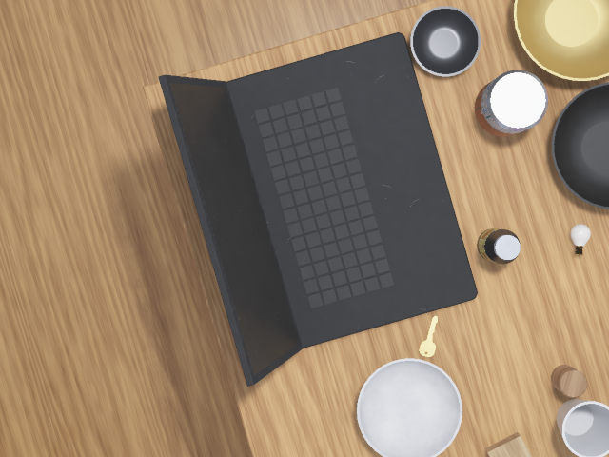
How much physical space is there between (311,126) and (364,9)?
0.916 m

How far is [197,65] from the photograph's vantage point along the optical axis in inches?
93.49

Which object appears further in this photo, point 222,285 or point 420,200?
point 420,200

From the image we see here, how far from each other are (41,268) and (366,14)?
0.827 m

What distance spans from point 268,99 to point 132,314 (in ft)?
3.201

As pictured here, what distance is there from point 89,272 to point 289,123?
0.983 m

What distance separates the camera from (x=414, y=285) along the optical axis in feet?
4.992

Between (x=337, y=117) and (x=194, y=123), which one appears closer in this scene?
(x=194, y=123)

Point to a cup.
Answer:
(584, 427)

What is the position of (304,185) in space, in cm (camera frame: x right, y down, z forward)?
(0.1, -5.6, 152.0)

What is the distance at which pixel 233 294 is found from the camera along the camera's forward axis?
132.8cm

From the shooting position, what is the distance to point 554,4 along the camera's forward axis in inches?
60.00

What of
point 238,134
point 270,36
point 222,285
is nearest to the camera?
point 222,285

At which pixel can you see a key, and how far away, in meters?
(428, 343), 1.531 meters

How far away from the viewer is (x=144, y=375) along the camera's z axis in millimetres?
2384

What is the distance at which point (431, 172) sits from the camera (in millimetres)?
1519

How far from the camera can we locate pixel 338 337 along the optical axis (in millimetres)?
1523

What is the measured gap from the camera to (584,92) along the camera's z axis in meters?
1.485

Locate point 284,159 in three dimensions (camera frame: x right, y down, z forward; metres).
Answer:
(-0.026, -0.088, 1.518)
